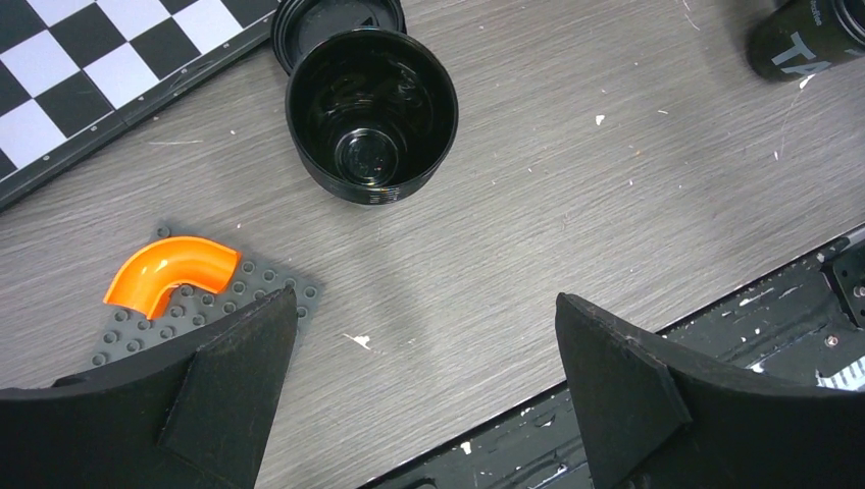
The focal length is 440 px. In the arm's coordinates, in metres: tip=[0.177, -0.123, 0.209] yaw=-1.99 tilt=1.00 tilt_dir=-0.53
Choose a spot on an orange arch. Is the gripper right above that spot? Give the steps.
Orange arch: at (182, 260)
Spot straight below the gripper: (385, 300)
Error right in the image ≈ -0.140 m
Error up in the image ≈ 0.027 m
Image right, in the arm's axes = (cos(yaw), sin(yaw)) = (cos(-1.99), sin(-1.99)) = (-0.407, -0.913)
Image up, in the arm's axes = (-sin(yaw), cos(yaw)) = (0.913, -0.407)
Move = error right * image right + error up * image up = -0.140 * (-0.407, -0.913) + 0.027 * (0.913, -0.407) = (0.082, 0.117) m
Target = tip + move = (0.177, -0.123) + (0.082, 0.117) = (0.259, -0.006) m
Length of the move = sqrt(0.082^2 + 0.117^2) = 0.143 m
Lined up (within 0.02 m)? 0.143 >= 0.02, so no
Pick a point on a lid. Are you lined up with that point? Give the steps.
Lid: at (310, 20)
Spot straight below the gripper: (385, 300)
Error right in the image ≈ -0.059 m
Error up in the image ≈ 0.198 m
Image right, in the arm's axes = (cos(yaw), sin(yaw)) = (cos(-1.99), sin(-1.99)) = (-0.407, -0.913)
Image up, in the arm's axes = (-sin(yaw), cos(yaw)) = (0.913, -0.407)
Move = error right * image right + error up * image up = -0.059 * (-0.407, -0.913) + 0.198 * (0.913, -0.407) = (0.205, -0.027) m
Target = tip + move = (0.177, -0.123) + (0.205, -0.027) = (0.382, -0.150) m
Length of the move = sqrt(0.205^2 + (-0.027)^2) = 0.207 m
Lined up (within 0.02 m)? 0.207 >= 0.02, so no
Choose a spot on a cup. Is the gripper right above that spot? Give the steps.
Cup: at (370, 97)
Spot straight below the gripper: (385, 300)
Error right in the image ≈ -0.017 m
Error up in the image ≈ 0.131 m
Image right, in the arm's axes = (cos(yaw), sin(yaw)) = (cos(-1.99), sin(-1.99)) = (-0.407, -0.913)
Image up, in the arm's axes = (-sin(yaw), cos(yaw)) = (0.913, -0.407)
Move = error right * image right + error up * image up = -0.017 * (-0.407, -0.913) + 0.131 * (0.913, -0.407) = (0.127, -0.038) m
Target = tip + move = (0.177, -0.123) + (0.127, -0.038) = (0.304, -0.161) m
Length of the move = sqrt(0.127^2 + (-0.038)^2) = 0.133 m
Lined up (within 0.02 m)? 0.133 >= 0.02, so no
